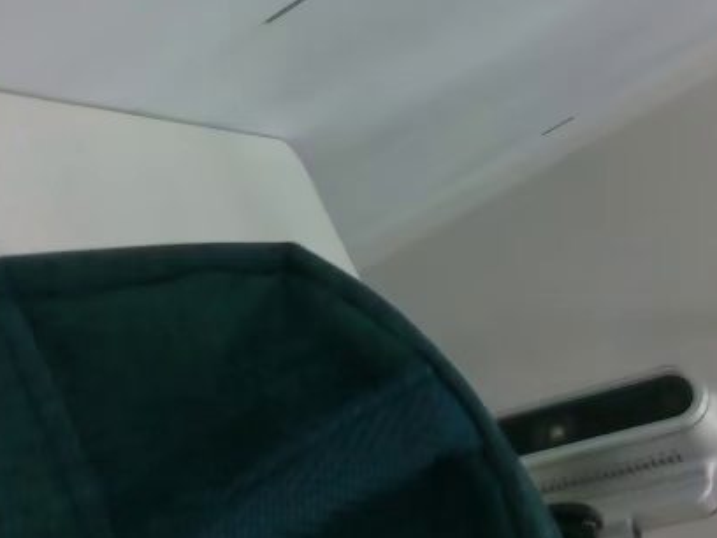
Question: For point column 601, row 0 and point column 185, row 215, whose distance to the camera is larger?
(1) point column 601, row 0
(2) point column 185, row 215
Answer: 1

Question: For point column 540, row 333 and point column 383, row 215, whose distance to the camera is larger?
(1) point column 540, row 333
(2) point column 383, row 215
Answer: 1

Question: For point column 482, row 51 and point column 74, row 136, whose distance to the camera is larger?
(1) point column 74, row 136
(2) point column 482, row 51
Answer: 2

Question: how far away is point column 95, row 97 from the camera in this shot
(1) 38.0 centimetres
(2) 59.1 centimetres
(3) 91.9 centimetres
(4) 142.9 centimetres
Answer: 2

